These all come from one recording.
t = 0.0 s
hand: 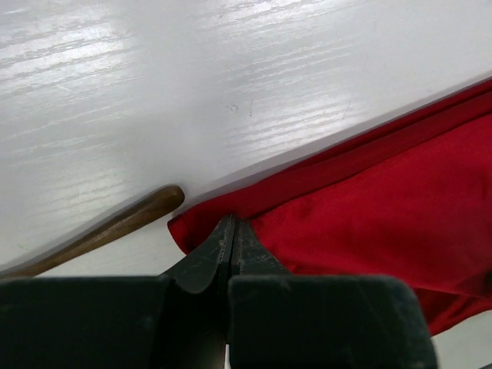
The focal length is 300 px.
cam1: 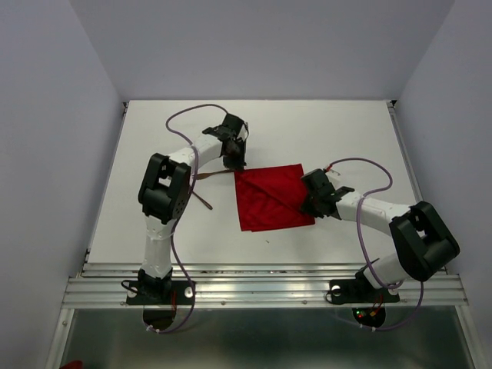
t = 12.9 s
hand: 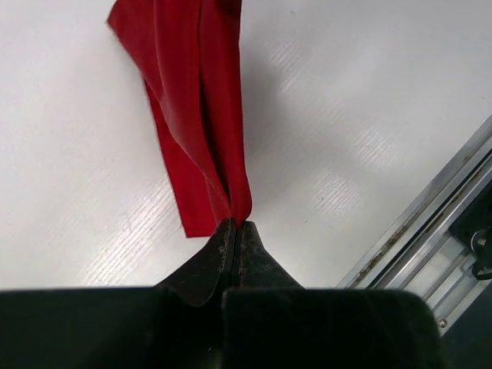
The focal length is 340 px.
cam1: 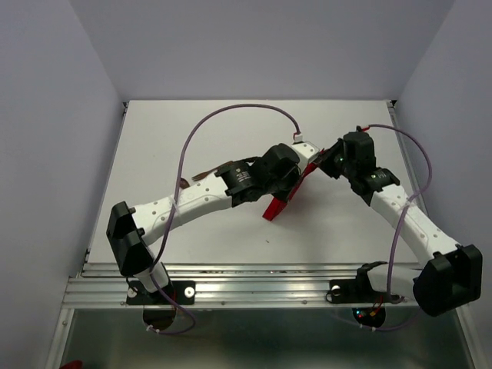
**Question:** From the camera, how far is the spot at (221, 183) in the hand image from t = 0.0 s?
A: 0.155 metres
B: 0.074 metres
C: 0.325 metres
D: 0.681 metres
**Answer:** A

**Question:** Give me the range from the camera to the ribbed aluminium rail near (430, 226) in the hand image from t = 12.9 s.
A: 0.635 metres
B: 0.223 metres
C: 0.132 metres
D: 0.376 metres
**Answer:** D

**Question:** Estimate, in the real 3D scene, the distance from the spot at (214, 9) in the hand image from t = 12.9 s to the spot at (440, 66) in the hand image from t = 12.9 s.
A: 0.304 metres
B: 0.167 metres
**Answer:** A

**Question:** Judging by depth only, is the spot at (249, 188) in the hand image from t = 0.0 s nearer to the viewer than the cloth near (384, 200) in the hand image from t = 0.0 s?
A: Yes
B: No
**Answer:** A

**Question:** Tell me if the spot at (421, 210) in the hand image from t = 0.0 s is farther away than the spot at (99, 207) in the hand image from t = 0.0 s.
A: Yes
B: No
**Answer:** A

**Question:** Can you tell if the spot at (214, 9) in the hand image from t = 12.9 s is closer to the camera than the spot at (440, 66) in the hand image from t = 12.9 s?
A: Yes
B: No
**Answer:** A

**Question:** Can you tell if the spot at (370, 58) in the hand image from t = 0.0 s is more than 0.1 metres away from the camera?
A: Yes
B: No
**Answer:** A

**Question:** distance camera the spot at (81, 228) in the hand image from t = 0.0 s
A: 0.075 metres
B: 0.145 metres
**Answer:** B

